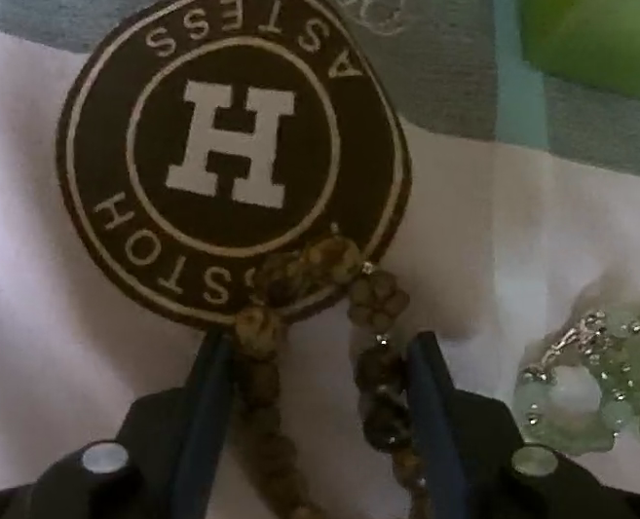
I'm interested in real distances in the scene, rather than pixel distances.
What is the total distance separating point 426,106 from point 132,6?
0.250ft

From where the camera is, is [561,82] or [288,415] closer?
[288,415]

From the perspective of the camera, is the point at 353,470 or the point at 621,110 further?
the point at 621,110

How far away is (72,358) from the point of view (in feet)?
0.39

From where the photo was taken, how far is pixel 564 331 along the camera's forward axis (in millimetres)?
136

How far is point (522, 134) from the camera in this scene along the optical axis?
0.14 meters

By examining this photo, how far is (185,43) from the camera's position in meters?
0.13

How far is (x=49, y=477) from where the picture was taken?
0.07 metres

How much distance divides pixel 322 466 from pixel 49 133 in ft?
0.32

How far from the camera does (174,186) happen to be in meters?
0.13

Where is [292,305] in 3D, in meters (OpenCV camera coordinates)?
(-0.006, 0.010, 0.129)

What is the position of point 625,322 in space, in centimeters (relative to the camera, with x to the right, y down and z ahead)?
(7.8, 1.8, 13.9)

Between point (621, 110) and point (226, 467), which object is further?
point (621, 110)

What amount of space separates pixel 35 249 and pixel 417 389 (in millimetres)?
85

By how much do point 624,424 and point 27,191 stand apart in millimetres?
154

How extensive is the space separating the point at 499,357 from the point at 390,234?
3.8cm

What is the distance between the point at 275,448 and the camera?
4.82 inches

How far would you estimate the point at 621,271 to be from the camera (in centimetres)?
14.1

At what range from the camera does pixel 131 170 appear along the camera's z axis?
0.418ft

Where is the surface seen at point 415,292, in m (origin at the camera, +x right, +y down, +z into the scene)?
(0.021, 0.007, 0.132)

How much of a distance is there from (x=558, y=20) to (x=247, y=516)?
0.431 ft
